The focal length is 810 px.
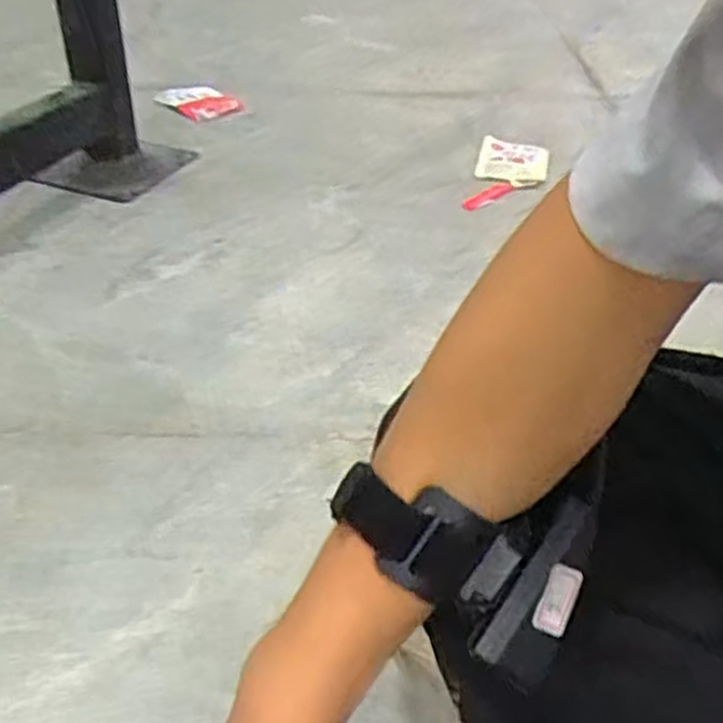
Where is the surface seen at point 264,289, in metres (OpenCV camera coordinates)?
(-0.098, -0.073, 0.814)

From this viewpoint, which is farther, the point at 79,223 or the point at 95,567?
the point at 79,223

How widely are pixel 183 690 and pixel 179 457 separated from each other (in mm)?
195

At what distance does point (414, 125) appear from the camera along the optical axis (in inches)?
46.30

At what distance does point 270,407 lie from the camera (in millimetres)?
666

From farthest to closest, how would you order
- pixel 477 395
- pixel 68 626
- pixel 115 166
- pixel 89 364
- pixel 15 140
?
pixel 115 166 > pixel 15 140 > pixel 89 364 > pixel 68 626 > pixel 477 395

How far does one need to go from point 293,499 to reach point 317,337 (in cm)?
20.0

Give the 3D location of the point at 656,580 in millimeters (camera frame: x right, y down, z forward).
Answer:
(114, 85, 320)

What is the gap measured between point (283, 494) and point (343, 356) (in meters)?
0.174

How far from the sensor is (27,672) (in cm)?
47.4

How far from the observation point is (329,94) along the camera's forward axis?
4.082 feet

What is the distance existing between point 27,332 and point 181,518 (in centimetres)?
28.2

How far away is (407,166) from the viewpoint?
1044 mm

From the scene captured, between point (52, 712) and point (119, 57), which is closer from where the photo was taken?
point (52, 712)

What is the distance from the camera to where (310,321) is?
2.514 ft

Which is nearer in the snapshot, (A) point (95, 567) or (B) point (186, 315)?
(A) point (95, 567)

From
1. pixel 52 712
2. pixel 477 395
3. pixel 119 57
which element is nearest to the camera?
pixel 477 395

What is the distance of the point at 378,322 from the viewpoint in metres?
0.771

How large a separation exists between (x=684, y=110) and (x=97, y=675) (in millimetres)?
426

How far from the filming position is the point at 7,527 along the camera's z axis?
21.93 inches

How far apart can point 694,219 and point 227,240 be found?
2.207 feet

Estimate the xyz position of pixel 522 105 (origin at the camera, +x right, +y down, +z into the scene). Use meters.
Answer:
(0.251, -0.401, 1.261)

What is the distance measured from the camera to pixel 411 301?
800 mm
